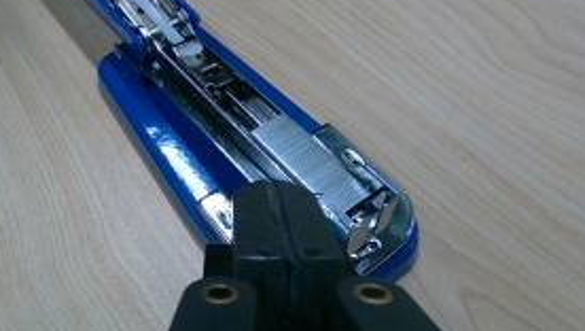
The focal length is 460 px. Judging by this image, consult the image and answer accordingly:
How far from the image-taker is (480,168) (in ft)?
0.564

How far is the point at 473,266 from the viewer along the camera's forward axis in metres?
0.149

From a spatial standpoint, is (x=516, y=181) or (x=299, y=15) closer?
(x=516, y=181)

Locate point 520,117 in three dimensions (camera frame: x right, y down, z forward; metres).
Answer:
(0.085, -0.018, 0.188)

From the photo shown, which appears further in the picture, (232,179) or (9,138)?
(9,138)

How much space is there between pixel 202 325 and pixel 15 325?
10.0cm

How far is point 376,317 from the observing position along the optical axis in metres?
0.065

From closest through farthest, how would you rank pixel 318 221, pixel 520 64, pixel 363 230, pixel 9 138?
pixel 318 221 → pixel 363 230 → pixel 9 138 → pixel 520 64

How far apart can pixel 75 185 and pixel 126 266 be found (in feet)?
0.128

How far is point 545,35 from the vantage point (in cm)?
21.8

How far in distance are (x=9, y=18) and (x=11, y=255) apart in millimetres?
132

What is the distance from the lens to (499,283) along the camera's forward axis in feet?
0.479

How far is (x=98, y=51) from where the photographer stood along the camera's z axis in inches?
7.81

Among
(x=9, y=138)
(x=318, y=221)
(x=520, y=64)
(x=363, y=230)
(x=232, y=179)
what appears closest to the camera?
(x=318, y=221)

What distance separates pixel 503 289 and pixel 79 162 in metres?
0.148

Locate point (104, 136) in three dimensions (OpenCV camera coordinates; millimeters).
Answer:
(-72, -11, 170)

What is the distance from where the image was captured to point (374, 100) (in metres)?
0.189

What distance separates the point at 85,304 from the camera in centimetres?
13.1

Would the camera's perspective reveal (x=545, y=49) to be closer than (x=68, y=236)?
No

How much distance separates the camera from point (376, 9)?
8.82 inches

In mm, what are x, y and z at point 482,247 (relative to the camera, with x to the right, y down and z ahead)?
(59, 26, 153)

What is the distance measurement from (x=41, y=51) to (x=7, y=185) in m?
0.073

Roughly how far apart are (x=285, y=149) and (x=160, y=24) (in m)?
0.071
